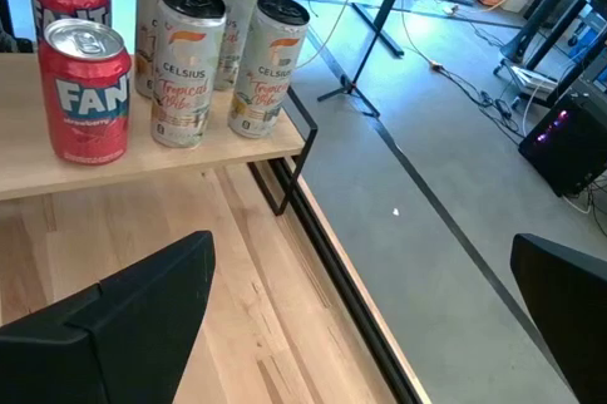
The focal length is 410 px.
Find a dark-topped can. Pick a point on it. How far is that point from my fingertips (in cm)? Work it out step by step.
Where the fingertips would meet: pixel (374, 248), depth ~ 10.9 cm
Dark-topped can: pixel (279, 26), depth ~ 38.8 cm
Forward = object depth - fingertip depth = 38.8 - 10.9 = 27.9 cm
Right of the fingertips ~ -6.4 cm
Down from the fingertips ~ -16.4 cm
Straight-line distance = sqrt(forward**2 + right**2 + down**2) = sqrt(27.9**2 + (-6.4)**2 + (-16.4)**2) = 33.0 cm
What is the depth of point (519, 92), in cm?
359.0
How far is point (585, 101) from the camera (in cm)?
250.1
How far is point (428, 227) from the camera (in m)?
2.010
